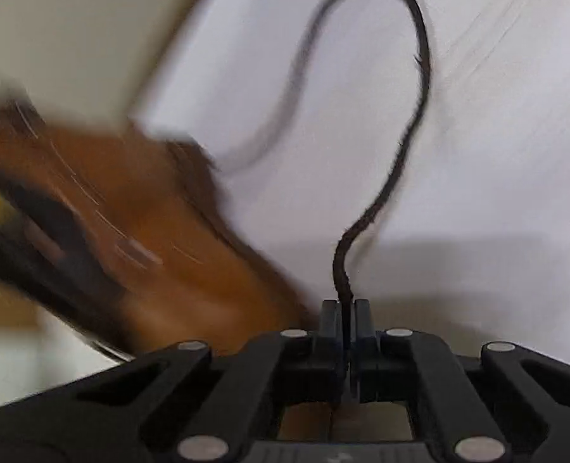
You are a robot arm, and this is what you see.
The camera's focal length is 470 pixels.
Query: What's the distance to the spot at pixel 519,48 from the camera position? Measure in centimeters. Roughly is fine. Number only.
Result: 17
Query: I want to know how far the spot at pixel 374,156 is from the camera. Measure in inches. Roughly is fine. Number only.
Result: 9
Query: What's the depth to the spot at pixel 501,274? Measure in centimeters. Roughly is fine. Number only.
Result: 18
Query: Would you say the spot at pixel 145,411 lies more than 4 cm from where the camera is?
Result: Yep.
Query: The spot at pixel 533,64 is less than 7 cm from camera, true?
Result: Nope.
